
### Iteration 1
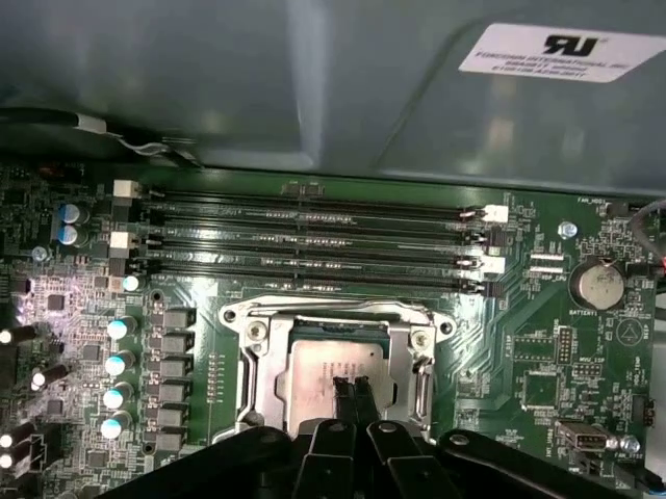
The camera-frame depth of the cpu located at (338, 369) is 17.3 centimeters.
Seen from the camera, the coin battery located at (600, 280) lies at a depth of 18.0 centimeters.

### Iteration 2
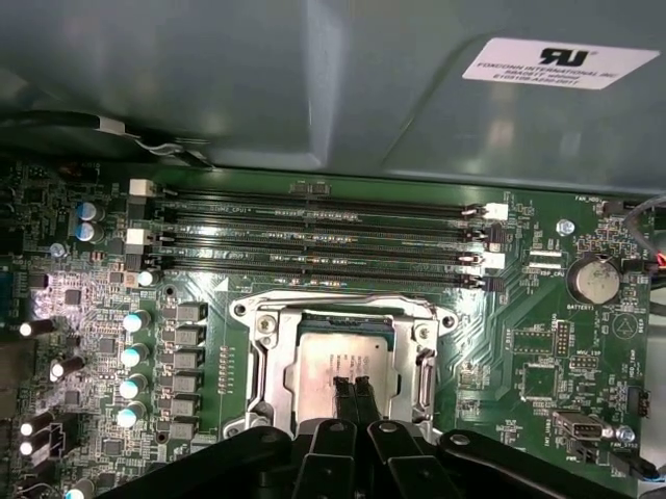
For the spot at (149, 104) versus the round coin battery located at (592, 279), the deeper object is the round coin battery located at (592, 279).

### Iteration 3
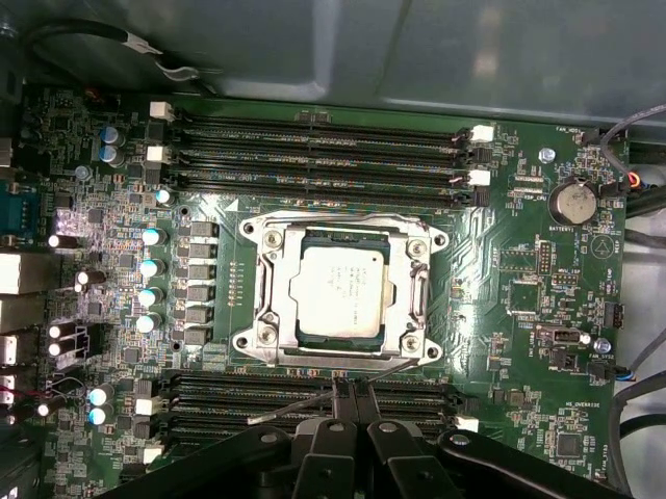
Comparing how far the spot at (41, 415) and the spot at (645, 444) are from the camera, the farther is the spot at (645, 444).
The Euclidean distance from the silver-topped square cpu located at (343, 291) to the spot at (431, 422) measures 7.9 centimeters.

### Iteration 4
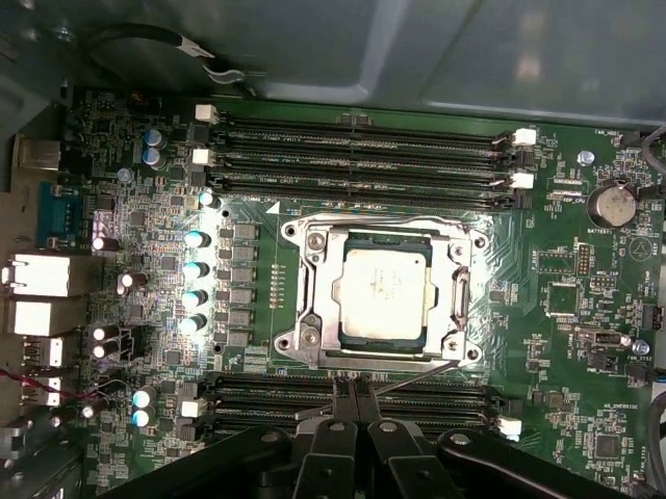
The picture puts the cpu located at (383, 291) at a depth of 19.9 centimeters.
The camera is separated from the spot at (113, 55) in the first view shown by 9.1 centimeters.
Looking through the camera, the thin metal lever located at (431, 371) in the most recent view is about 20.7 centimeters away.
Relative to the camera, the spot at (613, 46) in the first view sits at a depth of 6.8 centimeters.
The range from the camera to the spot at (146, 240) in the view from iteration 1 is 17.0 centimeters.
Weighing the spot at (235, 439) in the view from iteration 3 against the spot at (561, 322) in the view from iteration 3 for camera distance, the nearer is the spot at (235, 439) in the view from iteration 3.
